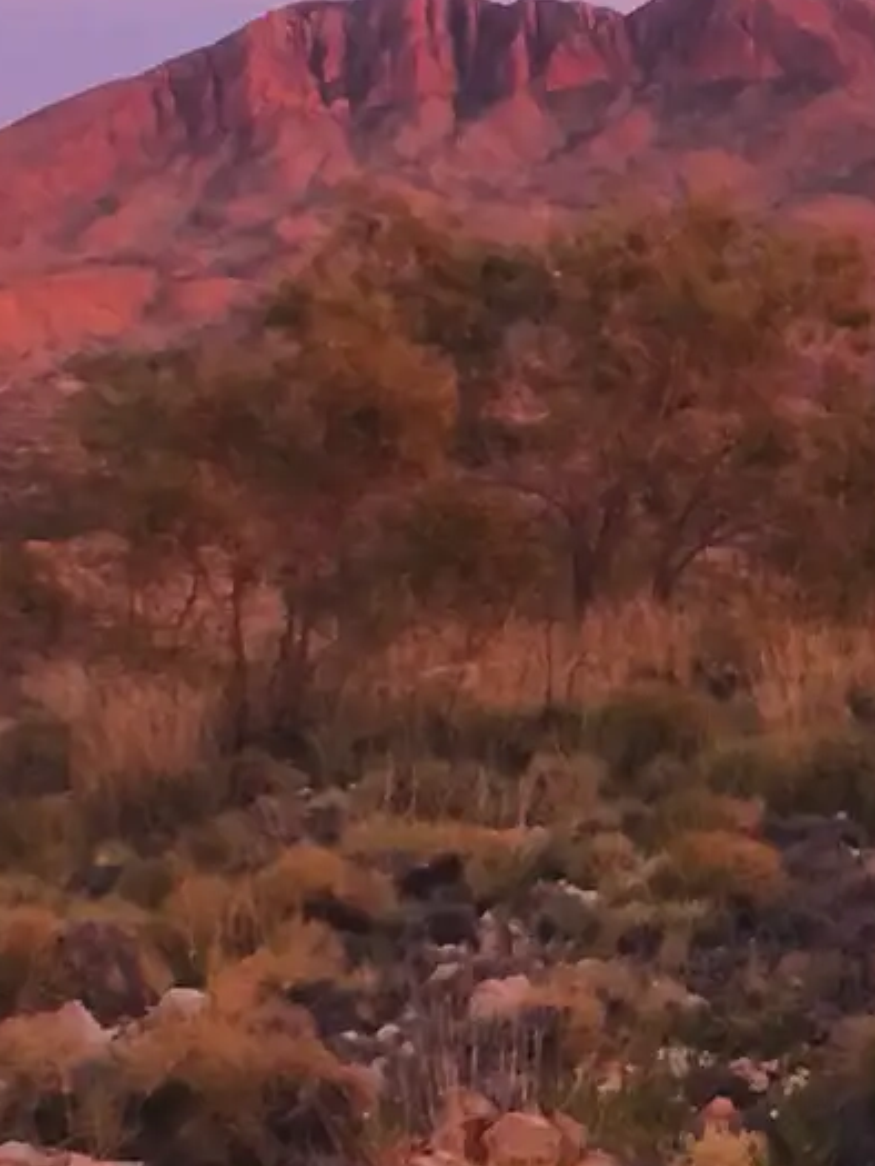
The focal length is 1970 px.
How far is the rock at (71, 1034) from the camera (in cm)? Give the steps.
Opposite edges: (65, 1002), (90, 1059)
True size ≈ 17.0 cm
Apparent size = √((90 - 65)² + (1059 - 1002)²) = 62 px
Distance = focal length · true size / apparent size = 1970 · 17.0 / 62 = 540.2 cm
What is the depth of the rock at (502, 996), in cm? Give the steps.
Opposite edges: (467, 1006), (538, 993)
True size ≈ 19.5 cm
Apparent size = √((538 - 467)² + (1006 - 993)²) = 72 px
Distance = focal length · true size / apparent size = 1970 · 19.5 / 72 = 533.5 cm
